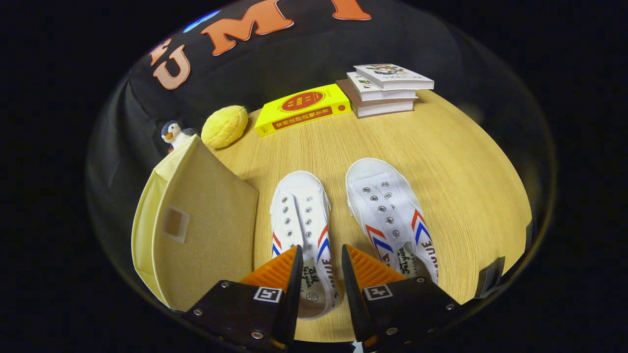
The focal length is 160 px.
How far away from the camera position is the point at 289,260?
115 millimetres

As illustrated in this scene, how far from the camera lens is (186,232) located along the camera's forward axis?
0.396ft

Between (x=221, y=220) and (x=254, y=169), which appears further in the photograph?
(x=254, y=169)

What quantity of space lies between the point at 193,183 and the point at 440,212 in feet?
1.074

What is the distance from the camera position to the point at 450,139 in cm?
24.3

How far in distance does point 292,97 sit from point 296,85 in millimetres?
196

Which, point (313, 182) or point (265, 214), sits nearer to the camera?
point (313, 182)

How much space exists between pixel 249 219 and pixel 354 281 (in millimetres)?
220

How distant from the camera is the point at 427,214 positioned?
183mm

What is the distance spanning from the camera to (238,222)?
0.219 metres

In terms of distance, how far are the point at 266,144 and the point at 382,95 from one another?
32.8 centimetres

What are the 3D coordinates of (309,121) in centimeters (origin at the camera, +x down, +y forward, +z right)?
(-19.1, 40.9, -2.7)

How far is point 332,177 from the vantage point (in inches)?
10.76

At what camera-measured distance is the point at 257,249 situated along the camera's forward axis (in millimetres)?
228

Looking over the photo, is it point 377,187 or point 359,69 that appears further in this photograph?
point 359,69

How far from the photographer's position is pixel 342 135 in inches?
13.29

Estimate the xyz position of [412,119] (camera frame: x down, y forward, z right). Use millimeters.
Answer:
(-174, 311, 222)

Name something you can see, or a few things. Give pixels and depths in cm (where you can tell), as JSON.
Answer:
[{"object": "yellow lemon-shaped plush", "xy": [224, 126], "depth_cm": 38.8}, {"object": "pale yellow fabric storage box", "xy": [196, 230], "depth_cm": 13.6}, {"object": "small penguin toy", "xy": [173, 135]}, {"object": "yellow book", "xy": [301, 108], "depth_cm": 38.7}]
